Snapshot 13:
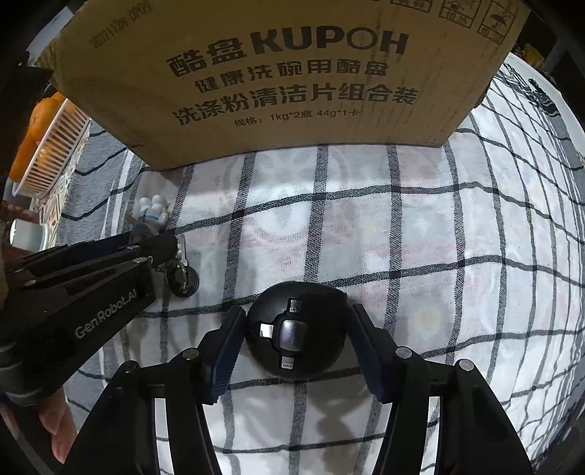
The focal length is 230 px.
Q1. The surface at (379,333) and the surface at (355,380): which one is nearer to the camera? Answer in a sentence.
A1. The surface at (379,333) is the nearer one.

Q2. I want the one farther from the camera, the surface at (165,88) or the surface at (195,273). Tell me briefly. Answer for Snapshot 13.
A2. Farther: the surface at (195,273)

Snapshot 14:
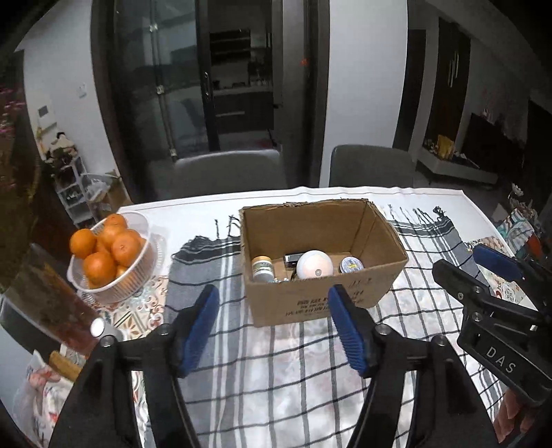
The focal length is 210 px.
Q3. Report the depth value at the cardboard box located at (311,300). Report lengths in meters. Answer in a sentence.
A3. The depth is 0.288 m.

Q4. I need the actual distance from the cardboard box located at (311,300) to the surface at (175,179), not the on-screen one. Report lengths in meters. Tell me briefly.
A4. Around 0.558 m.

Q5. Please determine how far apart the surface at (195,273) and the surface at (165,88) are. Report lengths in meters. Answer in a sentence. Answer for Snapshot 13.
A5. I'd say 0.115 m.

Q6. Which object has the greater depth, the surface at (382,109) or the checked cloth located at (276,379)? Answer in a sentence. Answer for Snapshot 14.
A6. It's the surface at (382,109).

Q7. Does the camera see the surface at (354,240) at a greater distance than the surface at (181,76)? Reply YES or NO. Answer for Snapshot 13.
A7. YES

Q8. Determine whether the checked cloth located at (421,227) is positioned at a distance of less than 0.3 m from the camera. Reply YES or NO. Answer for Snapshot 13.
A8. YES

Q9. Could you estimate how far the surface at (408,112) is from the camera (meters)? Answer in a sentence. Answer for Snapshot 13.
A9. Its depth is about 0.103 m.

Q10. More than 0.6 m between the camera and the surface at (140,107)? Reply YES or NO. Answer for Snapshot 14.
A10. YES

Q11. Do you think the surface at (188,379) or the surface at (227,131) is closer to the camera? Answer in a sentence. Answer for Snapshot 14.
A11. The nearer one is the surface at (188,379).

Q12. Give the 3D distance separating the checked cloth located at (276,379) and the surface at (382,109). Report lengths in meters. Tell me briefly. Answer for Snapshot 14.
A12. Straight line: 1.627 m.

